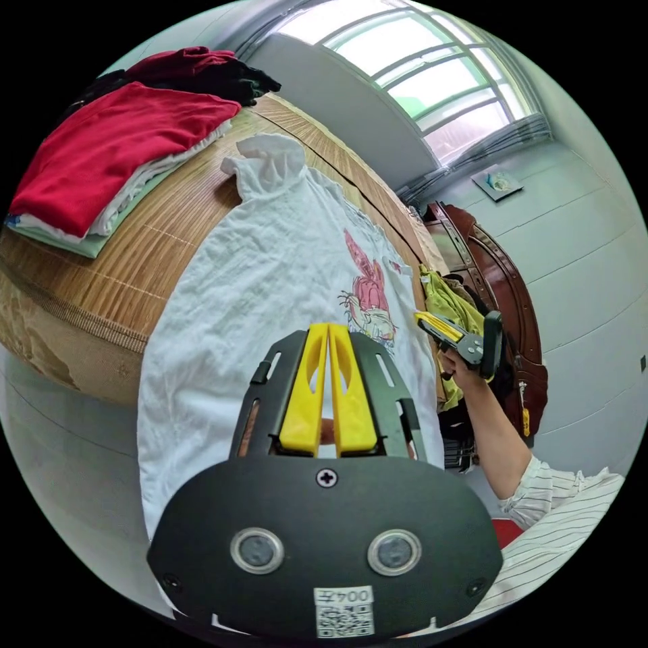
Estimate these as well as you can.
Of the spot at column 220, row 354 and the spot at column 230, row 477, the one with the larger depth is the spot at column 220, row 354.
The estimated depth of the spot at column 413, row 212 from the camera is 180.6 cm.
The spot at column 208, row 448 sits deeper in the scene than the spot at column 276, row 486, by 8.6 cm.
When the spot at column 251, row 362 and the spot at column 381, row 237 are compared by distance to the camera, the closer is the spot at column 251, row 362.
